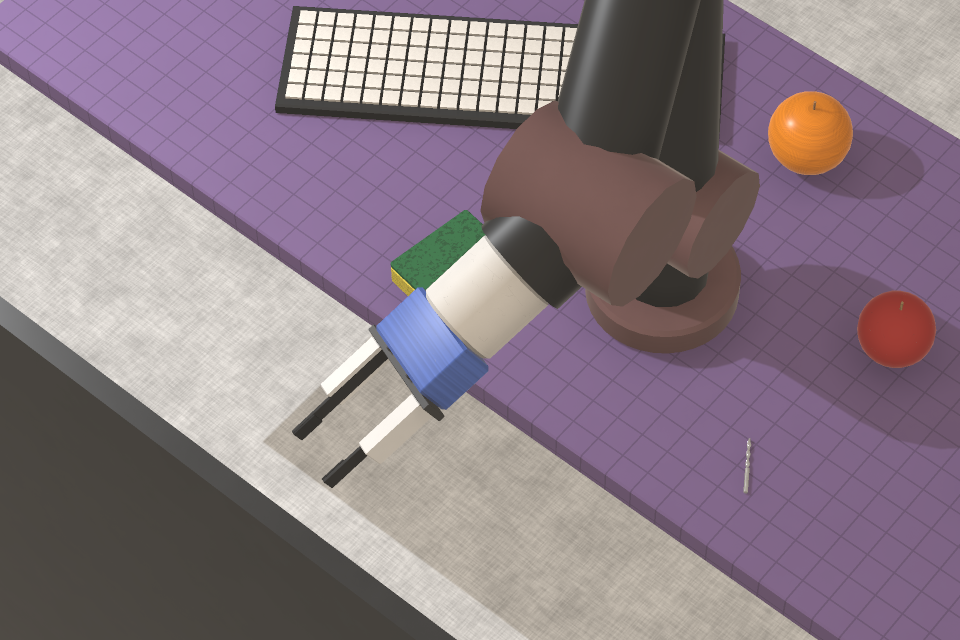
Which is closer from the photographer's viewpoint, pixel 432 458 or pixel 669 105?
pixel 669 105

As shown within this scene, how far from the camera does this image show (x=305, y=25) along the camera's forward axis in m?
2.558

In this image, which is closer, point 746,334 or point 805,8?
point 746,334

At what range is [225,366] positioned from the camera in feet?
10.693

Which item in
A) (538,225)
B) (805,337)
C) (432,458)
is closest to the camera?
(538,225)

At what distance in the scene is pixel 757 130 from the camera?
2.497 metres

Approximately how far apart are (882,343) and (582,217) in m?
0.546

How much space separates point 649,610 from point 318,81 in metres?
0.870

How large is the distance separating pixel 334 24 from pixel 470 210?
0.261m

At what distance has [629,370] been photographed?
2.343m

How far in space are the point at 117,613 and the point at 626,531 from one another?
830 millimetres

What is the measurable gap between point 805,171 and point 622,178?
626mm

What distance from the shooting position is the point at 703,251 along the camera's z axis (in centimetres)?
223.5

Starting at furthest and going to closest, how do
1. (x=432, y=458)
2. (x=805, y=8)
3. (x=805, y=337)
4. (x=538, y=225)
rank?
(x=805, y=8) → (x=432, y=458) → (x=805, y=337) → (x=538, y=225)

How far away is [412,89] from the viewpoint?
2.510 m

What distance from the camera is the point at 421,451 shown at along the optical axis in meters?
3.184

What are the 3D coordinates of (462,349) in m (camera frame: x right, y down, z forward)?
(-0.013, 0.022, 1.877)

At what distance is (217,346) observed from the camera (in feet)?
10.750

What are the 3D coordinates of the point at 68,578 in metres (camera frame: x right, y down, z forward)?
(-0.403, 0.253, 2.511)

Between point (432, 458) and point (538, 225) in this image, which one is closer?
point (538, 225)

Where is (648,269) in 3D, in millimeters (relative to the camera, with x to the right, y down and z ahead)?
(125, -37, 1901)

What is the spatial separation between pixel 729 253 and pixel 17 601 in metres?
0.872

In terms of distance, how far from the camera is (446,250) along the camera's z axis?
2.385 metres
